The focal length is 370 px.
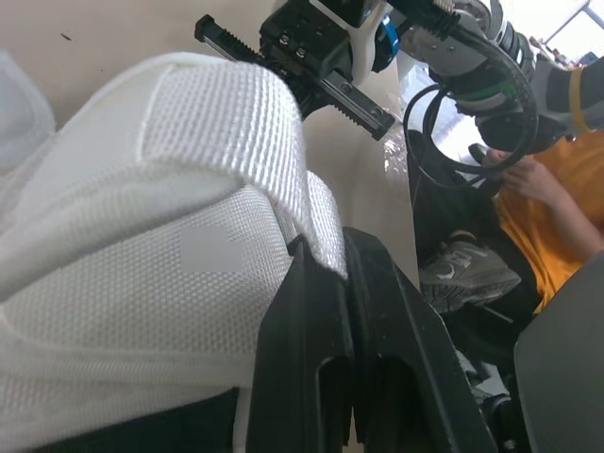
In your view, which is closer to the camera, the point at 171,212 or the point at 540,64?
the point at 171,212

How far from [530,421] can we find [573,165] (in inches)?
31.84

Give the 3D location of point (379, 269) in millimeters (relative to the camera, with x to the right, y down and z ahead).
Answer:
(14, 8, 70)

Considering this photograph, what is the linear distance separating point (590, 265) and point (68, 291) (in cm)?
30.0

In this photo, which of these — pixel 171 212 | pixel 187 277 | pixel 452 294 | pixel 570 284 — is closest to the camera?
pixel 171 212

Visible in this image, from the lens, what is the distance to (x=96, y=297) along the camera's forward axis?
0.082 metres

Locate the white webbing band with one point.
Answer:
(217, 190)

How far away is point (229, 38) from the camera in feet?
0.702

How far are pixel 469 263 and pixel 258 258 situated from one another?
729 millimetres

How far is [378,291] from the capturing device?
66mm

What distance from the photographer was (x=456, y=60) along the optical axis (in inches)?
9.98

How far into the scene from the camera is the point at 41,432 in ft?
0.264

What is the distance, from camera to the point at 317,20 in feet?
0.604

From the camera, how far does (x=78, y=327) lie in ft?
0.265

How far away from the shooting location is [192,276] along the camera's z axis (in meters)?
0.088

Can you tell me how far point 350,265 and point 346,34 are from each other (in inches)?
6.03

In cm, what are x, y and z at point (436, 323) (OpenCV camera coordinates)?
(2.2, 1.6, 6.2)

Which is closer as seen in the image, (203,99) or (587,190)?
(203,99)
